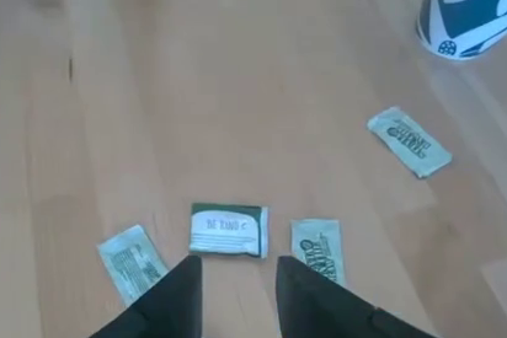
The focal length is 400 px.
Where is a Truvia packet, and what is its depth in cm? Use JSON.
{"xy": [229, 227], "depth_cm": 27.1}
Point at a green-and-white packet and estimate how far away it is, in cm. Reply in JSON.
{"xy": [316, 248], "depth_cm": 26.6}
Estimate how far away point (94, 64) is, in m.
0.341
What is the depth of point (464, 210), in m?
0.281
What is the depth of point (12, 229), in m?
0.274
